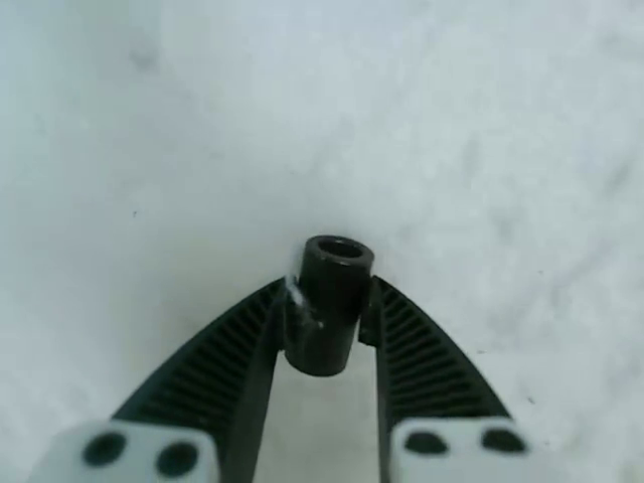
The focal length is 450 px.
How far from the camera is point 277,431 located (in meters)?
0.166

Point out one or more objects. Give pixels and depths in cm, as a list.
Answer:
- short black sleeve (329, 303): 12.6 cm

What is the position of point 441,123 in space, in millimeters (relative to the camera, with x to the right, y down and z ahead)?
(33, -35, 134)

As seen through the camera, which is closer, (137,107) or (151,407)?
(151,407)

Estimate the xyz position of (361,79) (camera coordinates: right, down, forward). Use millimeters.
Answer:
(9, -48, 135)

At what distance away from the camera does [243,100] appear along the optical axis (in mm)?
143

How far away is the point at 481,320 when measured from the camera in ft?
0.480

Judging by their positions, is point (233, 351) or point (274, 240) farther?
point (274, 240)

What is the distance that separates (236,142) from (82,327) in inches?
3.50

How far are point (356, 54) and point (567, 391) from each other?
0.124 metres

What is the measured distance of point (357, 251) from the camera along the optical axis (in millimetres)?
135

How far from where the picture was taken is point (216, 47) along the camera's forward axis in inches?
5.54

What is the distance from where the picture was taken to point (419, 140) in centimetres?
13.6

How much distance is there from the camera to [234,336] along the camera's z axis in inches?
4.33

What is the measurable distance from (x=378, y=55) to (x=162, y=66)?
6.9 centimetres

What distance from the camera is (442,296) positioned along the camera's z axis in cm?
14.6

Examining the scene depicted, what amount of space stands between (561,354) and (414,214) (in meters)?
0.065
